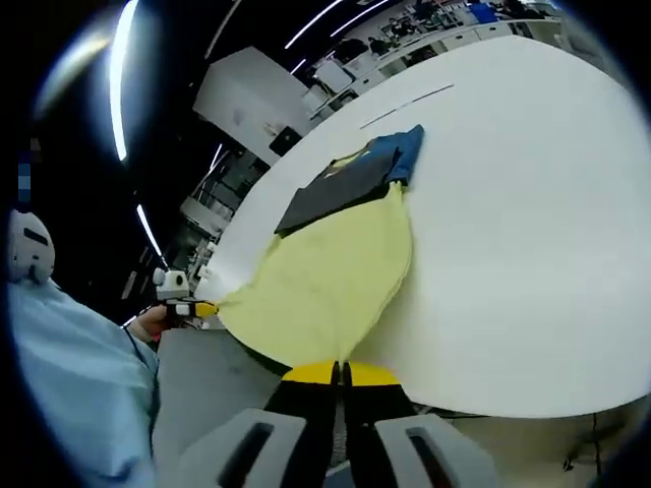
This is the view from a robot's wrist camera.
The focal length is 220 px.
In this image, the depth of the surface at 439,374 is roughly 12 centimetres.
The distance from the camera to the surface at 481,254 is 14 centimetres.
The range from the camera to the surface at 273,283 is 33 centimetres.
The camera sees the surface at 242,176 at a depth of 496 centimetres.
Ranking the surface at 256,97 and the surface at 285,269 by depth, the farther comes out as the surface at 256,97.
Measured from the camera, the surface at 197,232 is 510 centimetres away.
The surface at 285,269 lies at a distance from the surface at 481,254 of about 26 centimetres.
